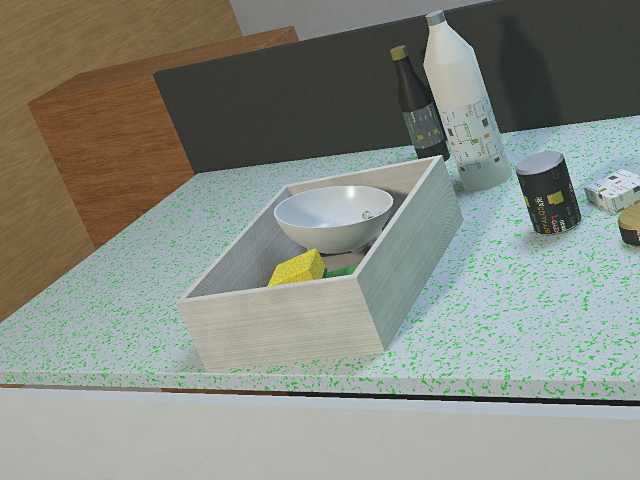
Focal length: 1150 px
* **the can at [548, 193] distance from the bottle at [418, 109]:** 50cm.
* **the bowl at [334, 212] range from camera:** 191cm.
* **direct distance the spot at [388, 157]–the spot at [340, 204]:** 44cm.
* **camera-to-bottle at [418, 109] distance:** 214cm.
* **camera range to the can at [548, 193]:** 169cm.
* **farther from viewpoint the spot at [208, 169] vs the spot at [362, 347]:** The spot at [208, 169].
* **distance from camera to the spot at [388, 157]:** 232cm.
